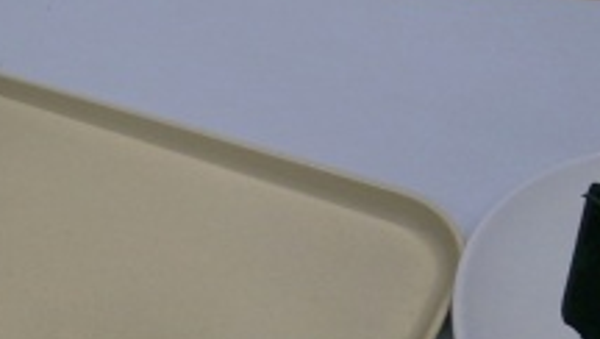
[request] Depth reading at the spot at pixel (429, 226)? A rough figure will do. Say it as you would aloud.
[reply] twenty-five centimetres
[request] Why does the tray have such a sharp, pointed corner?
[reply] It doesn't; the visible corner is rounded.
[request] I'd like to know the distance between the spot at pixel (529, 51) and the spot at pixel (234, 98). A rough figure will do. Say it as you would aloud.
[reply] seventeen centimetres
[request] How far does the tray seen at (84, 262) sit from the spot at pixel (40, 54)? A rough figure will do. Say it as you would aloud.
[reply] twenty-two centimetres
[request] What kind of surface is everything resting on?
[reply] A plain, pale bluish-white surface
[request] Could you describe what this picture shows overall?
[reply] A beige tray with a raised rim and rounded corner fills the lower left, and it looks empty in the part that's visible. To its right is part of a round white plate, with a black object at the right edge of the photo. Both rest on a plain, pale bluish-white surface.
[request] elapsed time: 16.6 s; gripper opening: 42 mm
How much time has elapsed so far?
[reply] 16.6 s
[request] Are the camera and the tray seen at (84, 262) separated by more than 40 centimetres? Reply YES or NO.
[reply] NO
